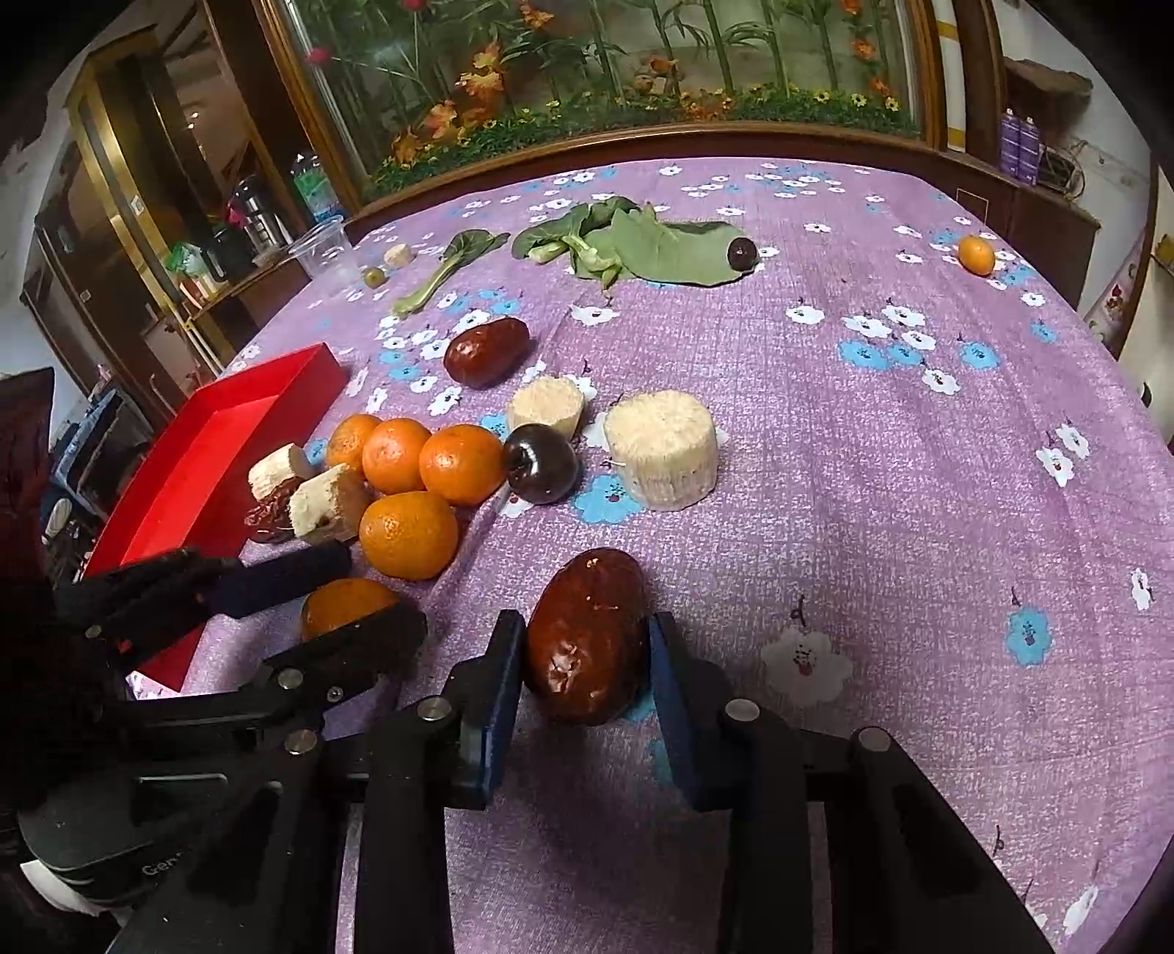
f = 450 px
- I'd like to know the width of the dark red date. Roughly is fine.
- 3 cm
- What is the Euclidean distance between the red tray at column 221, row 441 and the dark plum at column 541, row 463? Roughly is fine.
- 33 cm
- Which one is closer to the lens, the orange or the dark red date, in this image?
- the dark red date
